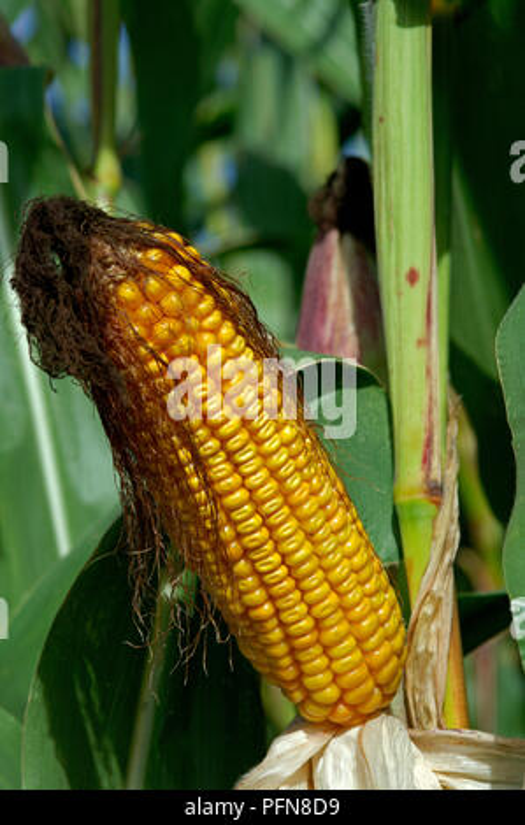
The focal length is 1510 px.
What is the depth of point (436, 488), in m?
0.55
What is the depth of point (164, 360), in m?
0.47
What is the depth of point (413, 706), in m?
0.52
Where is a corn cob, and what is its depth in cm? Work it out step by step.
Location: (220, 457)
Endpoints: (57, 199), (378, 710)
Size in pixels = √((378 - 57)² + (710 - 199)²) = 603 px
True size ≈ 19.5 cm
Depth = focal length × true size / size in pixels = 1510 × 19.5 / 603 = 48.8 cm
